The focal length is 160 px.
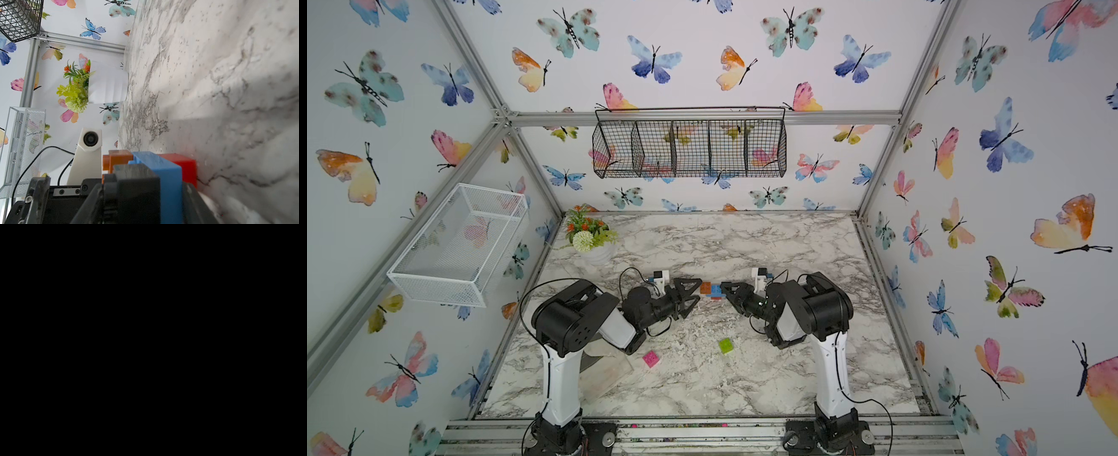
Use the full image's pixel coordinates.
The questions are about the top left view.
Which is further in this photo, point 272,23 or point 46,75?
point 46,75

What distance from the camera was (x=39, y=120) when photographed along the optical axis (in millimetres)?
587

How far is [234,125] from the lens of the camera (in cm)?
8.7

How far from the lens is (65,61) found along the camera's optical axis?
2.305ft

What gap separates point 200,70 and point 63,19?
0.658m

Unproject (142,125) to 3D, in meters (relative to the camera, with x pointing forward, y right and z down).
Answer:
(0.274, -0.011, 0.021)

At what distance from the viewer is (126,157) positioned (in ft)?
0.427

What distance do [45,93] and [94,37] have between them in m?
0.317

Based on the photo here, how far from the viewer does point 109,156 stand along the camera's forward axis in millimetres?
135

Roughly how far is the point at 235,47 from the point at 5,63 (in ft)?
2.891

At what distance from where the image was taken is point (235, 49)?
88mm

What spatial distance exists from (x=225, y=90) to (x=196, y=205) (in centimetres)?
5.9

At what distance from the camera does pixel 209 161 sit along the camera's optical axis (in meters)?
0.104

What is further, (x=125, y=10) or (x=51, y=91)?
(x=51, y=91)

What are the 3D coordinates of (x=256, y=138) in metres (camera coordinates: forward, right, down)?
(0.075, 0.047, 0.011)

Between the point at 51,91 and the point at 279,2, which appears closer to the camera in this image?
the point at 279,2

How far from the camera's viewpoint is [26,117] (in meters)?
0.561
